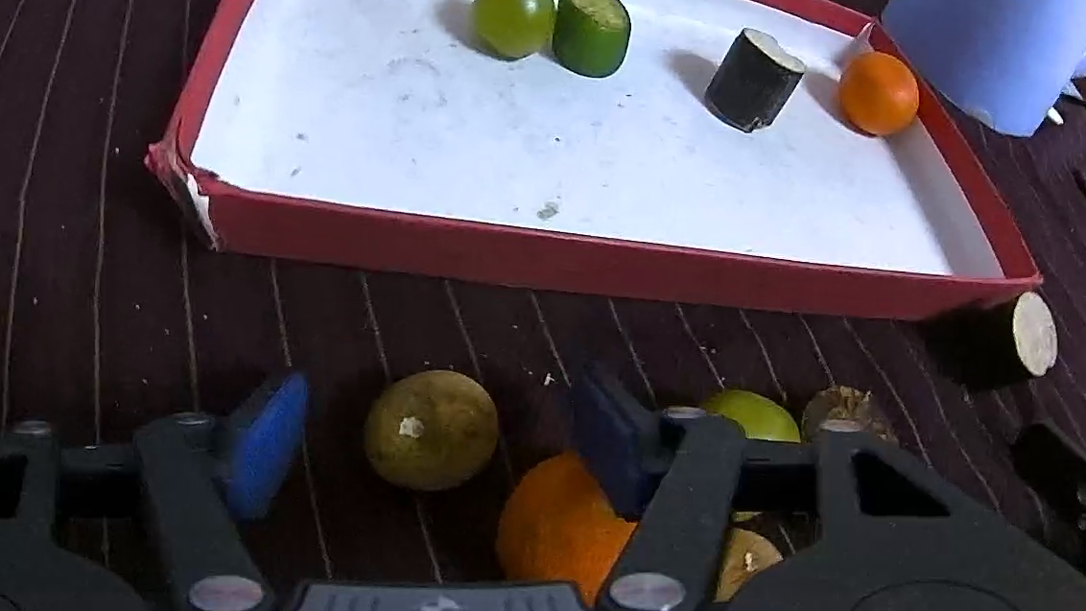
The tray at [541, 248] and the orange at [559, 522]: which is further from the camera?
the tray
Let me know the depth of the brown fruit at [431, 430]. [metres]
0.148 m
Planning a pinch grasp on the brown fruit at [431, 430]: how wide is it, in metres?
0.030 m
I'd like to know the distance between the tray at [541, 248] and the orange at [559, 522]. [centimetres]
7.4 cm
